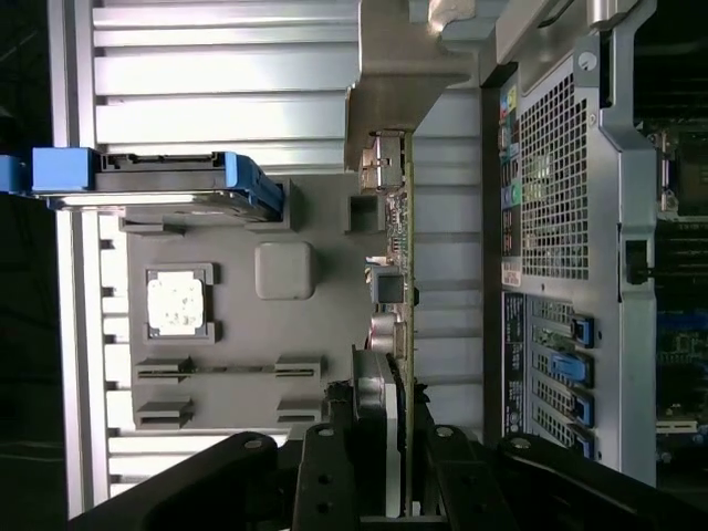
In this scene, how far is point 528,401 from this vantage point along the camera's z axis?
34.7 centimetres

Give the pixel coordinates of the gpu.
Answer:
(407, 221)

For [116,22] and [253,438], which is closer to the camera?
[253,438]

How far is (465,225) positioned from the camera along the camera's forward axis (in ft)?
1.184

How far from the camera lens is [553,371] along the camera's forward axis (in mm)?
243

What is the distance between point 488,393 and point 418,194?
0.563ft

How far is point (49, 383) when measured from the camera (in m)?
1.238

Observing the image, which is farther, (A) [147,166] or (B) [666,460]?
(B) [666,460]

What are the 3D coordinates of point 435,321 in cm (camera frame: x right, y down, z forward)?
(6.9, 4.2, 36.5)

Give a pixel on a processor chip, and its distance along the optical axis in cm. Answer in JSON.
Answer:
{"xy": [176, 302], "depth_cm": 34.2}

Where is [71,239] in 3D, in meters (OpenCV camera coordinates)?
(-0.235, -0.026, 0.360)

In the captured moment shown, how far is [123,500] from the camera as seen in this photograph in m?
0.079

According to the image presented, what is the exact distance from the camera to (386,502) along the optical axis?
117 mm

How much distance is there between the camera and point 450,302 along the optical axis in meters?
0.364

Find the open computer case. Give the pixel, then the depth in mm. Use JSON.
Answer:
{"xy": [565, 167], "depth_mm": 240}

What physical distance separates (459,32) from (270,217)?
0.722 ft

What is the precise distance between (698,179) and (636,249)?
0.214 meters

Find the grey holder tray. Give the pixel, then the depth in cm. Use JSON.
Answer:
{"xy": [321, 221], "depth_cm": 35.7}

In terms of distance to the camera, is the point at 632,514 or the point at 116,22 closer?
the point at 632,514

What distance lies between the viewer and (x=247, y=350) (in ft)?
1.180

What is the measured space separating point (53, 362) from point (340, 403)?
4.640 ft

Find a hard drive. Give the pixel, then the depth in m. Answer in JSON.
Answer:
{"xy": [167, 184], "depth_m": 0.207}
